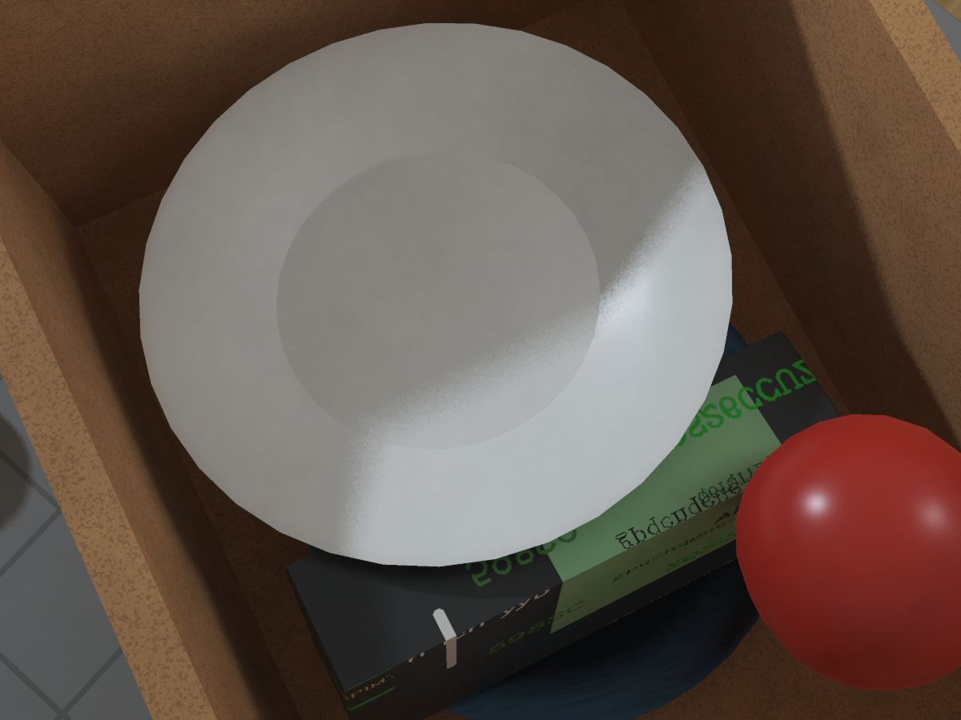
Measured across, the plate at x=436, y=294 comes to 0.177 m.
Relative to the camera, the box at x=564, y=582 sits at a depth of 0.376 m.
